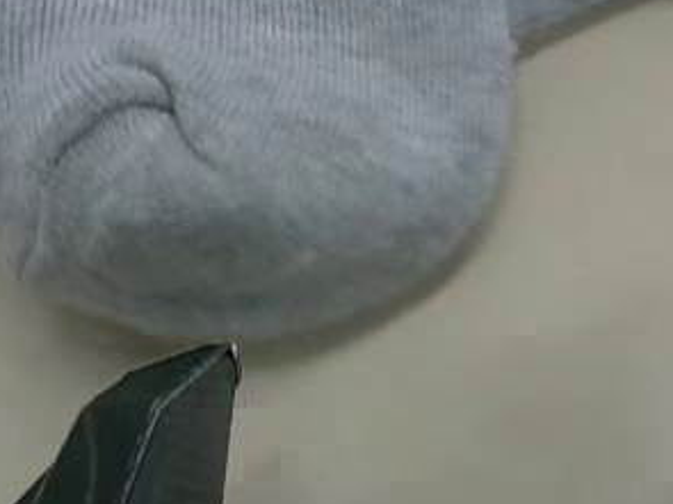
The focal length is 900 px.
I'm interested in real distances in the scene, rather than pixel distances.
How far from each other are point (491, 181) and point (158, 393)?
0.06 metres

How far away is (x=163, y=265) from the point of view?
10.3cm

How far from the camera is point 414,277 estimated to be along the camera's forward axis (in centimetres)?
11.6

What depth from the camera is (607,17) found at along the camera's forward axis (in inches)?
5.45

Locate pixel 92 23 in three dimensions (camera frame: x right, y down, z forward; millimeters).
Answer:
(-29, -27, 111)

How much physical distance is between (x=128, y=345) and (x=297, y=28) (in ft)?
0.15

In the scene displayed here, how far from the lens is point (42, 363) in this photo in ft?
0.36

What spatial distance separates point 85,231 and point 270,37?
3.7 cm

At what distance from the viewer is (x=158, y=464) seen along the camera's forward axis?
0.07 metres

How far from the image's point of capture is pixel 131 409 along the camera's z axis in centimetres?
7.5

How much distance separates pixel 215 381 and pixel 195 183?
0.02 metres

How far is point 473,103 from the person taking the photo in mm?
121

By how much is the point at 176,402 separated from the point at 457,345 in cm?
4.6

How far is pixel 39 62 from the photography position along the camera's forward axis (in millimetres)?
106

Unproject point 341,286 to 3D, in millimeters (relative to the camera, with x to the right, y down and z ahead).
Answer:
(1, 4, 112)

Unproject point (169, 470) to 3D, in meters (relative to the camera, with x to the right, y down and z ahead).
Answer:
(-0.014, 0.018, 0.075)

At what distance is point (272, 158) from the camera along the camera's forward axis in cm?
10.6
